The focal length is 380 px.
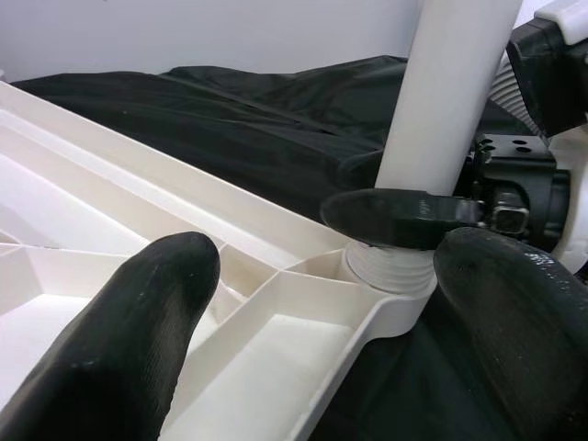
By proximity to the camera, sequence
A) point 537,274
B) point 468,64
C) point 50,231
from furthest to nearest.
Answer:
point 50,231
point 468,64
point 537,274

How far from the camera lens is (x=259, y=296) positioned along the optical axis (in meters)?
0.184

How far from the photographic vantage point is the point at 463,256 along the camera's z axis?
0.294 feet

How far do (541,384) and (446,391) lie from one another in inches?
5.65

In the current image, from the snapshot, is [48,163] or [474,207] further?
[48,163]

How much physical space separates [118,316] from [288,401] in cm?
12.2

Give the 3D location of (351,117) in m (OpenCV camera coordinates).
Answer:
(0.073, -0.140, 0.514)

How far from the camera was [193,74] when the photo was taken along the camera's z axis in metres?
0.571

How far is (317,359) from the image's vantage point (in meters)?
0.180

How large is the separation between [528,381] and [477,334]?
0.017 m

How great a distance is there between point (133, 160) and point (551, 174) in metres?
0.269

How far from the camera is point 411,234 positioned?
16.4 centimetres

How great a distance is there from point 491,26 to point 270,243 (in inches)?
6.52

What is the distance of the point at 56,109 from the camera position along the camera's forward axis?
0.315 metres

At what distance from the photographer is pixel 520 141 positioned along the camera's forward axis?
182 mm

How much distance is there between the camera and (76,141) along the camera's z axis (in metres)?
0.312

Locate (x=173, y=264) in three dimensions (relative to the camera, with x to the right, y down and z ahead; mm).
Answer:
(-25, 9, 76)

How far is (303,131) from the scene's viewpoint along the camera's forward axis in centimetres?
45.1

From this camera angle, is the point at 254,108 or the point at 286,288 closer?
the point at 286,288

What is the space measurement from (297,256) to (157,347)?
0.584ft

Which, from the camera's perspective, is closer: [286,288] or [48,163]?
[286,288]

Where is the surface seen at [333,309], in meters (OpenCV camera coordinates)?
(0.018, 0.045, 0.190)

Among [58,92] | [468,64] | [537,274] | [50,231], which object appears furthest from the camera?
[58,92]
